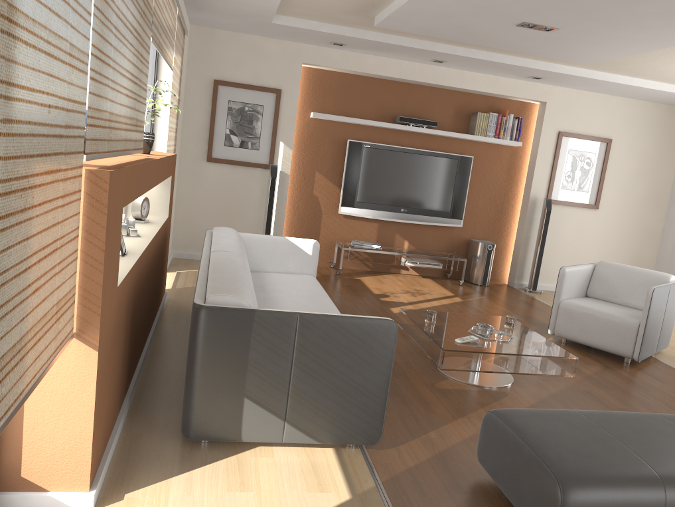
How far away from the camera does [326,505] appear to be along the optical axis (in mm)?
2306

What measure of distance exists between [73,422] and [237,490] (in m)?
0.69

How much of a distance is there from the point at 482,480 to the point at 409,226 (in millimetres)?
4895

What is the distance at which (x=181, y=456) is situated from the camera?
2.52 m

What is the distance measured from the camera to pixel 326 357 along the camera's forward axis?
260cm

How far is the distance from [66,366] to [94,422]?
0.23 metres

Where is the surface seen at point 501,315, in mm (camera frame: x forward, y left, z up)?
(5878, -1637, -616)

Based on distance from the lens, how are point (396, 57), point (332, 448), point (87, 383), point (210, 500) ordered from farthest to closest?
point (396, 57) → point (332, 448) → point (210, 500) → point (87, 383)

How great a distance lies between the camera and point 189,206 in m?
6.56

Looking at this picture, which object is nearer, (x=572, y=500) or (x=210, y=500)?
(x=572, y=500)

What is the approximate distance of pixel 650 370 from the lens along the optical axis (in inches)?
184

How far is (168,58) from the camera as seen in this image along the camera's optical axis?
13.7 feet

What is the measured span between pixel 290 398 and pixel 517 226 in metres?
5.71

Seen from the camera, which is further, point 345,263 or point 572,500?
point 345,263

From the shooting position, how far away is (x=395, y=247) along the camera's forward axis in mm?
7231

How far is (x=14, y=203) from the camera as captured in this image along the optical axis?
4.20 feet

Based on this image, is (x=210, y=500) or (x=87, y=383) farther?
(x=210, y=500)

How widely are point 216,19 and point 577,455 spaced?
514cm

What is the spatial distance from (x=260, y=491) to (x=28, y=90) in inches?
67.3

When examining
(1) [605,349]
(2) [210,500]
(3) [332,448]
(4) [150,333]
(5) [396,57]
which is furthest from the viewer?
(5) [396,57]

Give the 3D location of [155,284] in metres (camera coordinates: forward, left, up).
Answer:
(3.94, 1.22, -0.21)

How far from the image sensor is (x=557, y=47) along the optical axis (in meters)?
5.11

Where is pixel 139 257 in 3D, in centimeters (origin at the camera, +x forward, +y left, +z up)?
(292, 98, -2)
